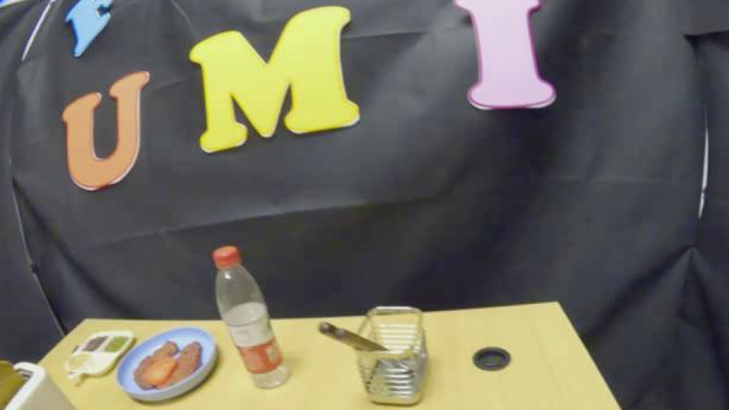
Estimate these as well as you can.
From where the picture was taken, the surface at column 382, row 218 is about 76 cm away.
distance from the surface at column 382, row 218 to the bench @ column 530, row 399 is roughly 48 cm
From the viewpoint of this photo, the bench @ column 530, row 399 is 37 cm away.
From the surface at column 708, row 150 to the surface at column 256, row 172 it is 94 cm.
